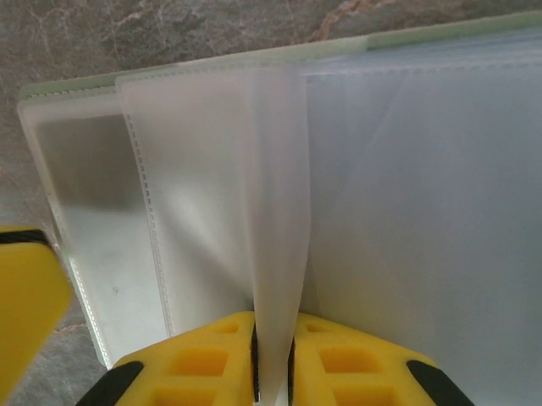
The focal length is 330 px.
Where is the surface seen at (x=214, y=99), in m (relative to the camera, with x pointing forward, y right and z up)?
(0.078, -0.014, 0.024)

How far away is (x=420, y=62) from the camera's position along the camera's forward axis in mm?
61

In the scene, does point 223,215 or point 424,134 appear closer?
point 424,134

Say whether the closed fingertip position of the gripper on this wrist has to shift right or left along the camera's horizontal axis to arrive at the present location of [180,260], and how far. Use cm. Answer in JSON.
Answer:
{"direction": "left", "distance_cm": 2.8}

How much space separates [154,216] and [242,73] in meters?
0.049

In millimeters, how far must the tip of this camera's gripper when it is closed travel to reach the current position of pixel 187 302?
29

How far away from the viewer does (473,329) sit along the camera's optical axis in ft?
0.244

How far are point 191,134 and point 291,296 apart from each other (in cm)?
4.8

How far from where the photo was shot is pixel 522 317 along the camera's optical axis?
69 millimetres

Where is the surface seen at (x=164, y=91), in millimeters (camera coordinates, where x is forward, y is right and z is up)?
(82, -27, 27)

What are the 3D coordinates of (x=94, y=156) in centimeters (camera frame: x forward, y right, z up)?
(9.9, -5.4, 1.3)

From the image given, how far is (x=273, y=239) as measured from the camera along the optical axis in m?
0.082

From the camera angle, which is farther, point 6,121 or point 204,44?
point 6,121

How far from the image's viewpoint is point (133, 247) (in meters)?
0.103

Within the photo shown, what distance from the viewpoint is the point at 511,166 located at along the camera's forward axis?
0.061 metres

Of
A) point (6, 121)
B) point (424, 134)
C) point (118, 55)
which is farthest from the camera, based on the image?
point (6, 121)

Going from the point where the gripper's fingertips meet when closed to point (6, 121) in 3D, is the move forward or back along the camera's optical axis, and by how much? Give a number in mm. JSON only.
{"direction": "forward", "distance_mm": 20}

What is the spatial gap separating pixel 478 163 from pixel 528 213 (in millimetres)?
13

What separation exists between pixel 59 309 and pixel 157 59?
6.2cm

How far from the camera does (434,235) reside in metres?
0.070

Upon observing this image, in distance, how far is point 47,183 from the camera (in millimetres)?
110

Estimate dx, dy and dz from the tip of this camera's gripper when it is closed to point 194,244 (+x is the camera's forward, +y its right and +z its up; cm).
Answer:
(0.1, -2.3, 2.3)

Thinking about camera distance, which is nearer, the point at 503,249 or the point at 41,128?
the point at 503,249

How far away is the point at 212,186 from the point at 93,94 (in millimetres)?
44

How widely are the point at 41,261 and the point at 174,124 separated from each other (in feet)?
0.140

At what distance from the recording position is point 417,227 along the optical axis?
7.1cm

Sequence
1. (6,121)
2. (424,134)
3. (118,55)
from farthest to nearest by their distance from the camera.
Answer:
1. (6,121)
2. (118,55)
3. (424,134)
